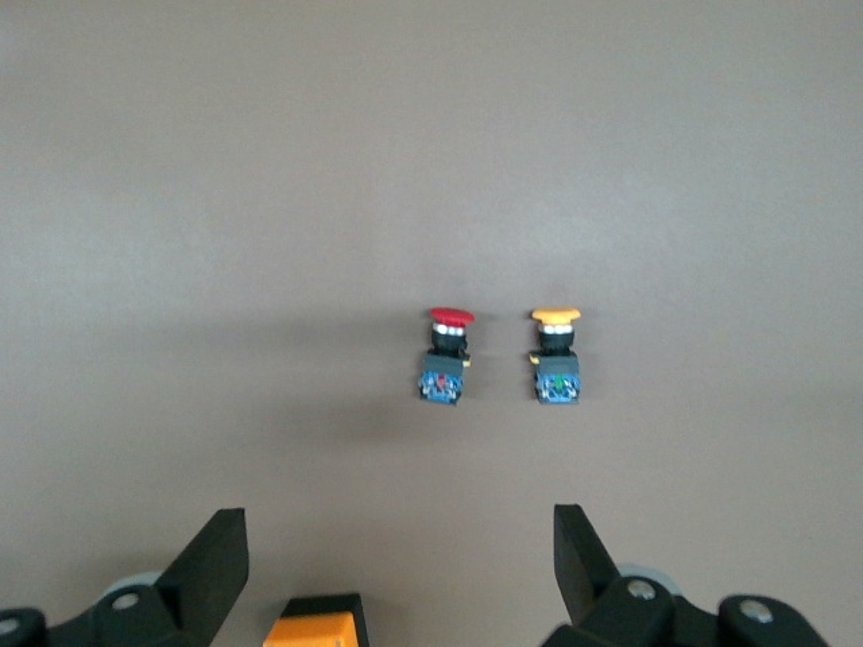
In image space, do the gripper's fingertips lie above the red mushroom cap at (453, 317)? No.
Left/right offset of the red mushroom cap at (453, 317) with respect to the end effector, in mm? 29 millimetres right.
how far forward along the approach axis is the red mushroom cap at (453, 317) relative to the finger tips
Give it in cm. 27.1 centimetres.
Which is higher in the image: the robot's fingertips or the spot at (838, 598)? The robot's fingertips.
